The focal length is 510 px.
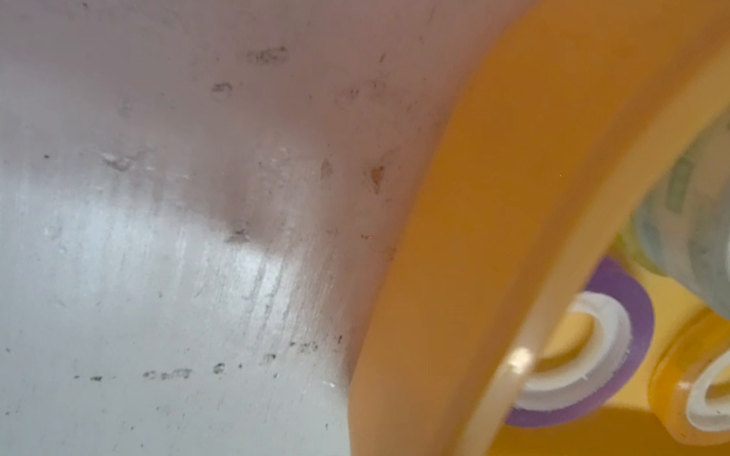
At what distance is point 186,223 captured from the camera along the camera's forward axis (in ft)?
0.374

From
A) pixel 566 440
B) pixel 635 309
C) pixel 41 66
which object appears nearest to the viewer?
pixel 41 66

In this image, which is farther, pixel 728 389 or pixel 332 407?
pixel 728 389

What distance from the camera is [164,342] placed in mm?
128

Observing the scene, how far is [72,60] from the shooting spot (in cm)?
9.4

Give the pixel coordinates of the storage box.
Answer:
(486, 180)

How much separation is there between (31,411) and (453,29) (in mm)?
136

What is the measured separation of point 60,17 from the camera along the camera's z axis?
91 millimetres

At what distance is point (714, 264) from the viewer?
0.100m

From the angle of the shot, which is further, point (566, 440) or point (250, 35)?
point (566, 440)

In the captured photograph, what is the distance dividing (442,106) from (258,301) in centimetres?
6.3

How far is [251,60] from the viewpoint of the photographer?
0.101 m

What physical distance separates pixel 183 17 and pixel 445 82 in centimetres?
5.5

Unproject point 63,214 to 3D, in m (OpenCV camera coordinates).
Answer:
(-0.065, -0.003, 0.107)

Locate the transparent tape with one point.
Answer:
[722,148]

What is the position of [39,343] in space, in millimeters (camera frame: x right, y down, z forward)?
(-79, 26, 120)

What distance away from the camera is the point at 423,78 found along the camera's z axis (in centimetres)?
11.0

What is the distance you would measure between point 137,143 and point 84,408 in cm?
7.2

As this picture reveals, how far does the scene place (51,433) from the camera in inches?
5.24
